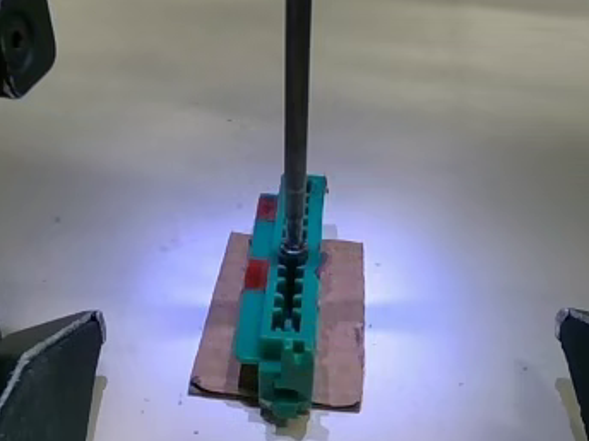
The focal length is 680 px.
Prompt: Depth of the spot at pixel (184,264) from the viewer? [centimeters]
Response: 13 centimeters

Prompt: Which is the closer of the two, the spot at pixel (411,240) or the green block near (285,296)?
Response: the green block near (285,296)

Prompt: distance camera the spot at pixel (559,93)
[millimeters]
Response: 189 millimeters

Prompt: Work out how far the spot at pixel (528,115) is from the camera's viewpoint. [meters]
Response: 0.18 meters

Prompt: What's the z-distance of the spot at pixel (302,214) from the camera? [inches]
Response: 4 inches

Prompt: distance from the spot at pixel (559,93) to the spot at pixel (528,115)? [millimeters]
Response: 18 millimeters

